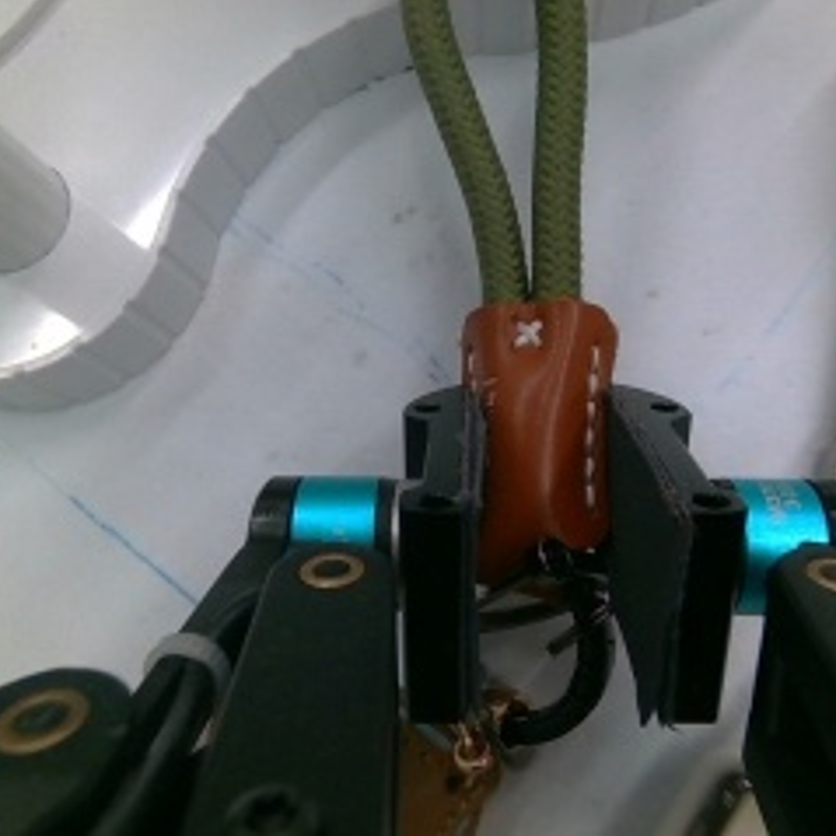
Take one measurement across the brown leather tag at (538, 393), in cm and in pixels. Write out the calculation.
Physical size ≈ 3.0 cm
Edge pixels: (538, 302), (538, 543)
Size in pixels = 543 - 302 = 241 px
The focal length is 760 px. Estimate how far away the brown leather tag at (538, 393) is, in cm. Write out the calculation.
Depth = focal length × physical size / size in pixels = 760 × 3.0 / 241 = 9.5 cm
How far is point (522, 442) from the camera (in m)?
0.09
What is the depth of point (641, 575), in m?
0.08
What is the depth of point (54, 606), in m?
0.12
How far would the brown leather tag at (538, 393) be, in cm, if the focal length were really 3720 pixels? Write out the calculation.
Depth = focal length × physical size / size in pixels = 3720 × 3.0 / 241 = 46.3 cm
